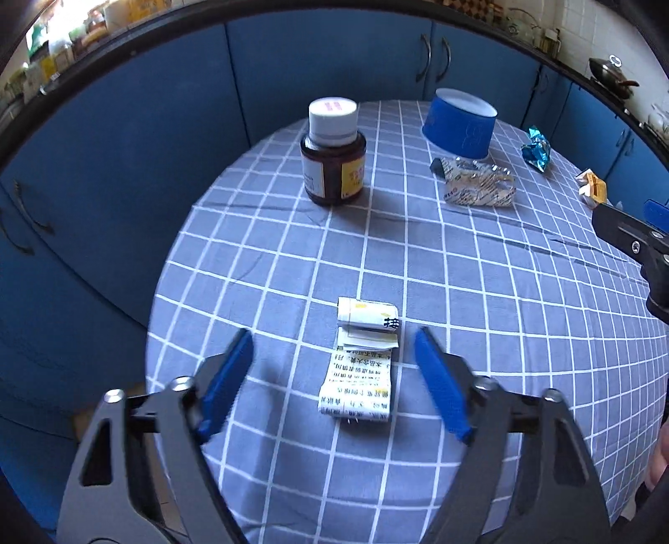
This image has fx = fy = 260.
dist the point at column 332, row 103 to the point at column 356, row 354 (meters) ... 0.146
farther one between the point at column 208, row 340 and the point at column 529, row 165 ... point at column 529, row 165
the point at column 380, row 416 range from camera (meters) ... 0.092
